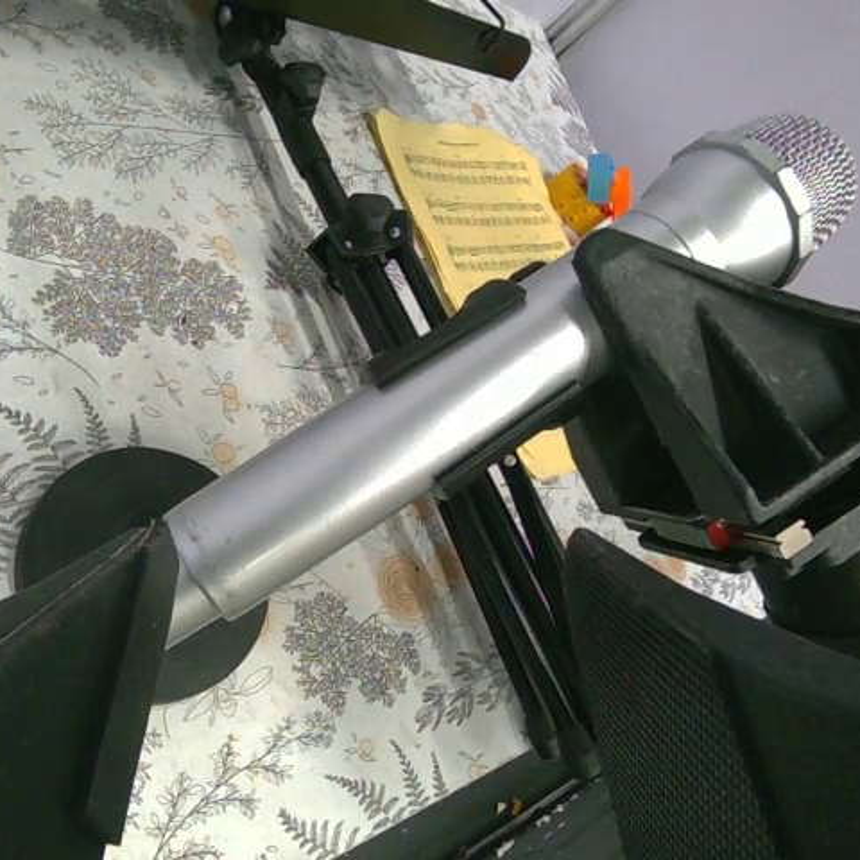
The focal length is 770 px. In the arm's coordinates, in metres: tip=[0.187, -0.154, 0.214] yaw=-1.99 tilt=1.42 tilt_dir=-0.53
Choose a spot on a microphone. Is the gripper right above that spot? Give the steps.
Microphone: pixel (742, 206)
Going straight down, the gripper lands at: (211, 609)
Offset right in the picture ~ 0.084 m
Offset up in the picture ~ 0.097 m
Picture right, in the arm's axes = (cos(yaw), sin(yaw)) = (cos(-1.99), sin(-1.99)) = (-0.407, -0.913)
Picture up, in the arm's axes = (-sin(yaw), cos(yaw)) = (0.913, -0.407)
Move = offset right * picture right + offset up * picture up = 0.084 * (-0.407, -0.913) + 0.097 * (0.913, -0.407) = (0.054, -0.116) m
New position = tip + move = (0.187, -0.154) + (0.054, -0.116) = (0.241, -0.270) m
Distance to move = sqrt(0.054**2 + (-0.116)**2) = 0.128 m
Lined up (within 0.02 m)? 0.128 >= 0.02, so no
